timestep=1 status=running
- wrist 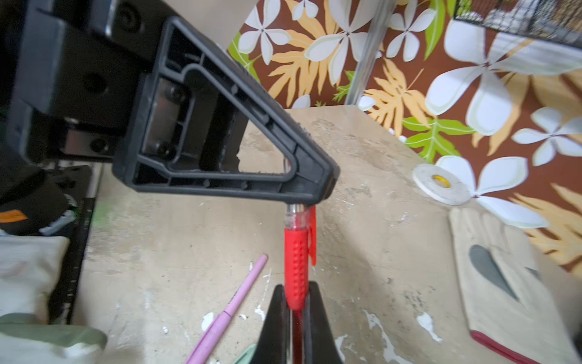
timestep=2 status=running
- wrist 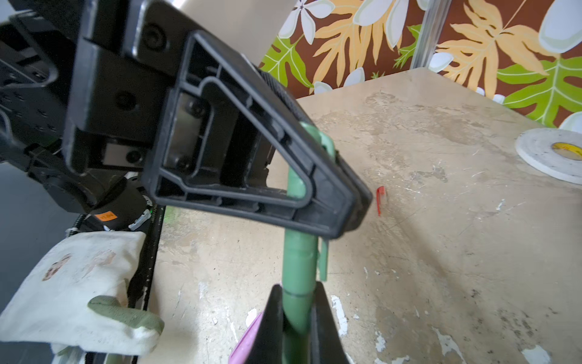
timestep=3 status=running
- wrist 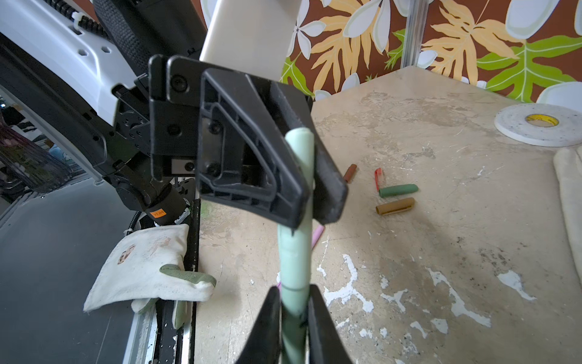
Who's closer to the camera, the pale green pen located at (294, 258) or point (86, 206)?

That's the pale green pen located at (294, 258).

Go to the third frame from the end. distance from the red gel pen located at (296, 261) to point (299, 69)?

63.4 centimetres

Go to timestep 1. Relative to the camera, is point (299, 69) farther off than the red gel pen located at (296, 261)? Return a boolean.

True

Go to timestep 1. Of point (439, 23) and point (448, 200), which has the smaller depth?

Point (448, 200) is closer to the camera.

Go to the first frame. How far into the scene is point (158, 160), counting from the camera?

Its depth is about 8.0 centimetres.

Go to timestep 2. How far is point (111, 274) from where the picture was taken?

Estimated at 23.0 centimetres.

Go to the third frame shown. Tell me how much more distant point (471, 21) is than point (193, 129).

By about 38.0 centimetres.

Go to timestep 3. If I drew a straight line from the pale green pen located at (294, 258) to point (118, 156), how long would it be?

Roughly 32.4 centimetres.

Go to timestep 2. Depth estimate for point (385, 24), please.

Somewhere near 53.9 centimetres.

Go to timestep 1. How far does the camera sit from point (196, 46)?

Looks like 7.9 centimetres.

